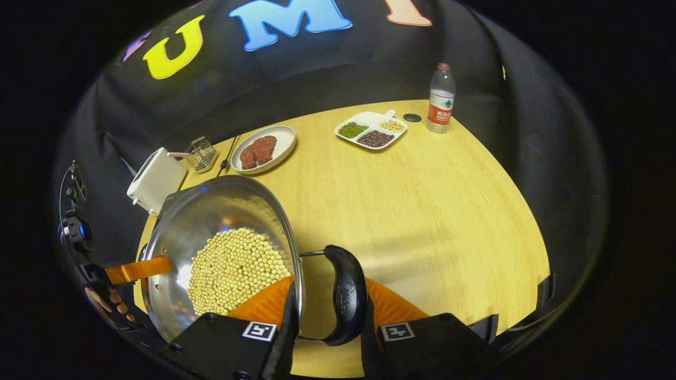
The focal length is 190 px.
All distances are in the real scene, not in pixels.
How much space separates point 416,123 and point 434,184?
0.860 feet

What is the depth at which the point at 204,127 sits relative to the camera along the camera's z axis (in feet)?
1.937

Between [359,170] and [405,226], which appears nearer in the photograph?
[405,226]

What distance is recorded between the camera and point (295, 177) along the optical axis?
1.350 feet

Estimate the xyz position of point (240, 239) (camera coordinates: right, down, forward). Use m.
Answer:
(-0.128, 0.073, 0.212)

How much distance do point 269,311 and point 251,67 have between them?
27.68 inches

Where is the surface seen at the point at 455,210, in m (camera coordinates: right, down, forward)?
(0.208, 0.037, 0.276)

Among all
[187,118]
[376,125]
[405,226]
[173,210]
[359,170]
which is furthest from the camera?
[187,118]

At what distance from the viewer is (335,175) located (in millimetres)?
388

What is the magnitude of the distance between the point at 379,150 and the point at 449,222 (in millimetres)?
241

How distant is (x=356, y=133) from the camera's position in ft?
1.498

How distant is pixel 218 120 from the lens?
22.95 inches

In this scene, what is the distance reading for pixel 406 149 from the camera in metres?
0.402

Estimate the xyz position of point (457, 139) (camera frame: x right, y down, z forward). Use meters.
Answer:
(0.313, -0.153, 0.397)

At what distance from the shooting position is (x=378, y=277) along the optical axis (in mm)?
233

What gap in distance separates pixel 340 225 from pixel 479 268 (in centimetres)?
25.1

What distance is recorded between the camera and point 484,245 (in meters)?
0.219

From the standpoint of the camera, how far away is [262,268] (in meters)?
0.181

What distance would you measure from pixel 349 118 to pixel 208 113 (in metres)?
0.557

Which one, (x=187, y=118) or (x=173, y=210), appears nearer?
(x=173, y=210)

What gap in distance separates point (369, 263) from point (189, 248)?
279 mm

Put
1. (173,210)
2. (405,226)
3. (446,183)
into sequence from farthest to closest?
(446,183)
(405,226)
(173,210)

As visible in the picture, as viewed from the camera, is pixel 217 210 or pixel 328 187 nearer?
pixel 217 210
